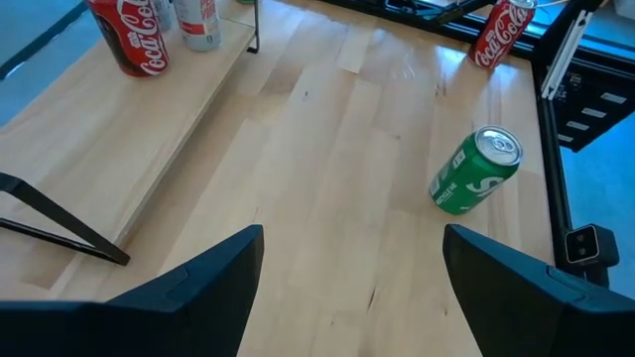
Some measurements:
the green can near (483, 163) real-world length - 12.3 cm
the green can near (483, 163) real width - 6.0 cm
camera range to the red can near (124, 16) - 36.8 cm
